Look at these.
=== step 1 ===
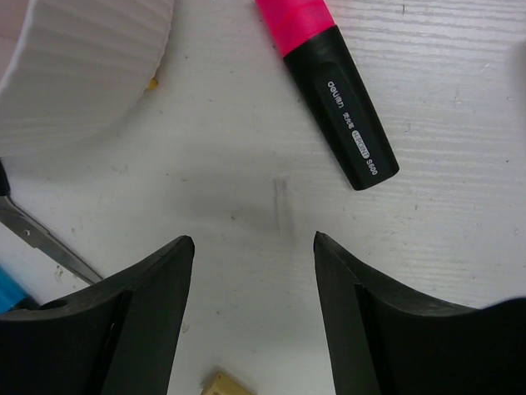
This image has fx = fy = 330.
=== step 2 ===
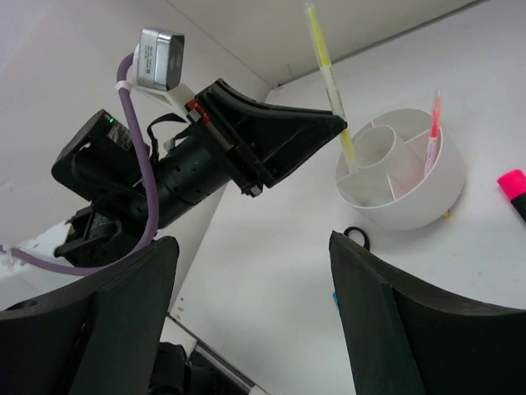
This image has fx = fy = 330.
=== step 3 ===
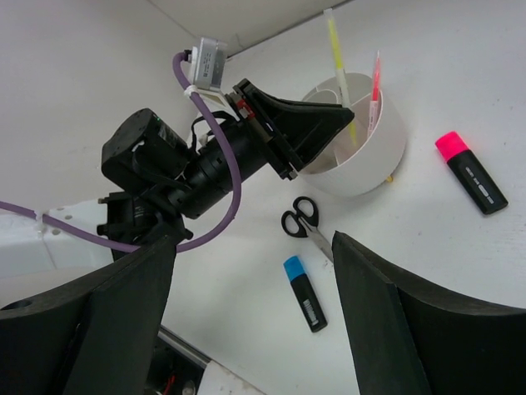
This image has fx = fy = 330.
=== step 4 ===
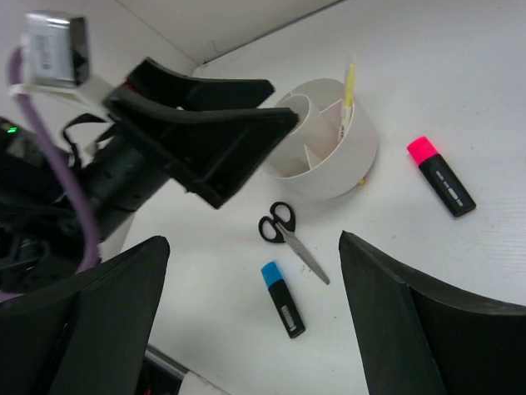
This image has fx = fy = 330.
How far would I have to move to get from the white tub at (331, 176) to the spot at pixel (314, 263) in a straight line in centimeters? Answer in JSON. {"result_cm": 11.8}
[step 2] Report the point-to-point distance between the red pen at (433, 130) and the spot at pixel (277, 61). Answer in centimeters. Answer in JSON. {"result_cm": 65.2}
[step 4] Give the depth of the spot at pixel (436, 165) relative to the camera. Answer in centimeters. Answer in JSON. {"result_cm": 36.3}
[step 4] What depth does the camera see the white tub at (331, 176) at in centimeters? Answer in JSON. {"result_cm": 38.9}
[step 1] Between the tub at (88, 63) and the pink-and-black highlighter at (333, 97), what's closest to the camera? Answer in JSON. {"result": "tub"}
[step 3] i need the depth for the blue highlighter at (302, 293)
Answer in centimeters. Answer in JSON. {"result_cm": 43.1}
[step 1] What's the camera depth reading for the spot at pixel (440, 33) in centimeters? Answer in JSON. {"result_cm": 14.7}
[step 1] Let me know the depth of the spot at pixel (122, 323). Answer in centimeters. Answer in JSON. {"result_cm": 7.6}
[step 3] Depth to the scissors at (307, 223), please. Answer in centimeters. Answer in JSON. {"result_cm": 48.5}
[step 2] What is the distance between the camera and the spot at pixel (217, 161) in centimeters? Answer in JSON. {"result_cm": 27.3}
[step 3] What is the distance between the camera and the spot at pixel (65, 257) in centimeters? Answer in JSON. {"result_cm": 32.2}
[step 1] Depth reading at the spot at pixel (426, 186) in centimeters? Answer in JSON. {"result_cm": 16.5}
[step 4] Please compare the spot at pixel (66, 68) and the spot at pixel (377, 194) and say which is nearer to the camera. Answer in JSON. {"result": "spot at pixel (66, 68)"}
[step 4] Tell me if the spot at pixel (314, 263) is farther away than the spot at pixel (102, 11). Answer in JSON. {"result": false}
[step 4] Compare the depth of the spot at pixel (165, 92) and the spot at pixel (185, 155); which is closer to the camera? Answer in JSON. {"result": "spot at pixel (185, 155)"}
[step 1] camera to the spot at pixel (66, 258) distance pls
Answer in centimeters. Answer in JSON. {"result_cm": 20.6}
